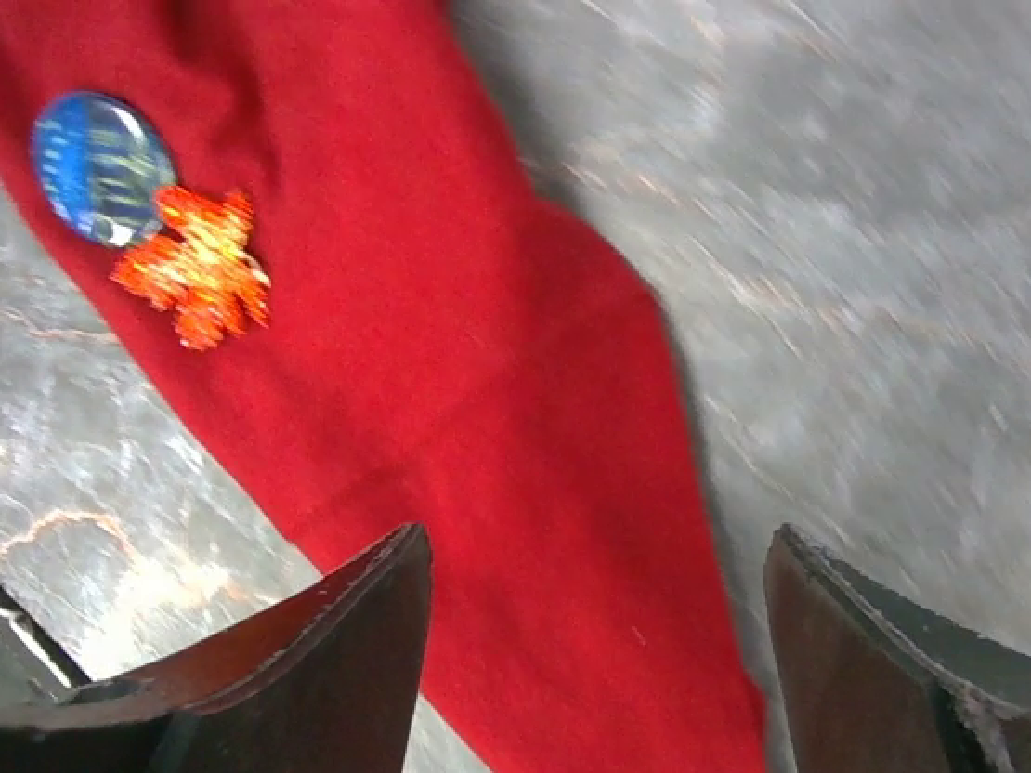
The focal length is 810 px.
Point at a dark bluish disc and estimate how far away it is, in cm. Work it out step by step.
Position in the image: (97, 149)
Edges: (45, 111), (159, 225)
Apparent span = √((159 − 45)² + (225 − 111)²) = 161 px
Real span ≈ 4.5 cm
Distance = focal length × real span / apparent span = 810 × 4.5 / 161 = 22.6 cm
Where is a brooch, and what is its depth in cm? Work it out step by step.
Position in the image: (119, 199)
Edges: (42, 113), (267, 319)
Apparent span = √((267 − 42)² + (319 − 113)²) = 305 px
Real span ≈ 8.8 cm
Distance = focal length × real span / apparent span = 810 × 8.8 / 305 = 23.4 cm
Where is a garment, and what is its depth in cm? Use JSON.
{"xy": [448, 398], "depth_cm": 20.4}
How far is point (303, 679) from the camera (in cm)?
8.6
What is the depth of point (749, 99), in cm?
19.4
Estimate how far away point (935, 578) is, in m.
0.19
